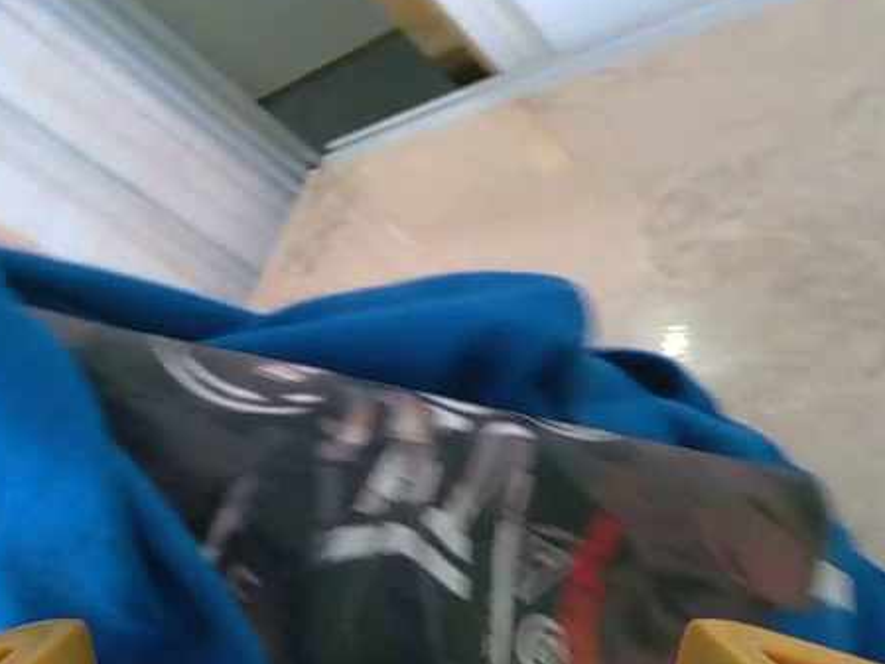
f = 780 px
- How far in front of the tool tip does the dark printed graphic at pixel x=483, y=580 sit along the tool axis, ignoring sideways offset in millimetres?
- Around 33 mm forward.
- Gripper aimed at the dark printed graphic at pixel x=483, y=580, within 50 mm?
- Yes.
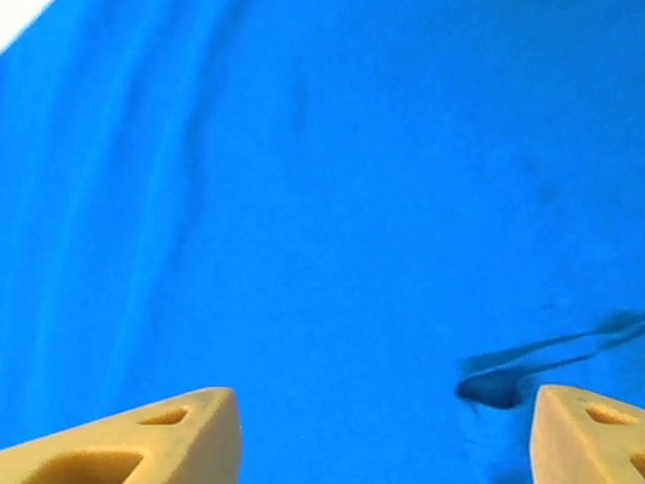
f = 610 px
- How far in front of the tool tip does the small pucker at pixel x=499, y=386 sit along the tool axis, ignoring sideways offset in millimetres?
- Around 77 mm forward.
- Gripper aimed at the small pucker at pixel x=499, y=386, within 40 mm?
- No.
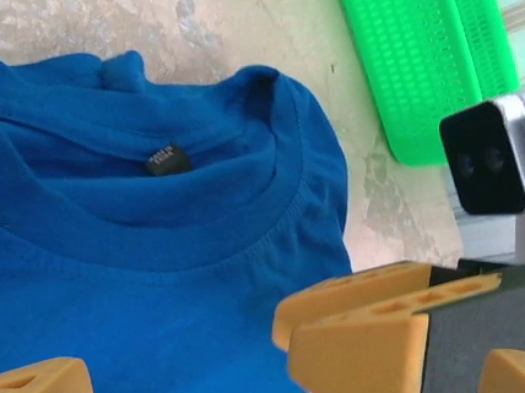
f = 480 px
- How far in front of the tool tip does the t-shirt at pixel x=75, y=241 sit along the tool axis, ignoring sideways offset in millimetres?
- Around 51 mm forward.
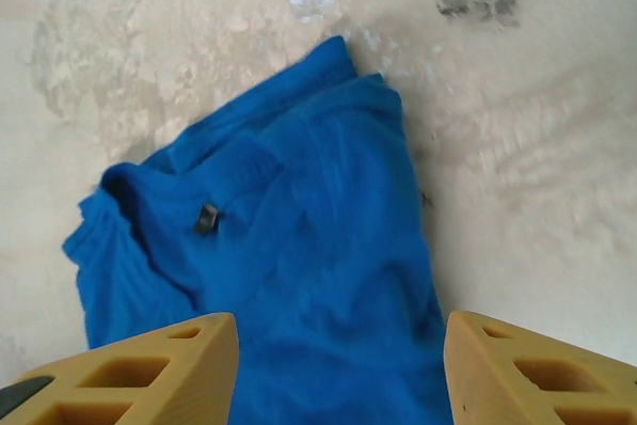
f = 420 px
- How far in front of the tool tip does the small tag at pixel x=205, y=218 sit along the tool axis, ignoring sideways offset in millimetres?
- Around 115 mm forward.
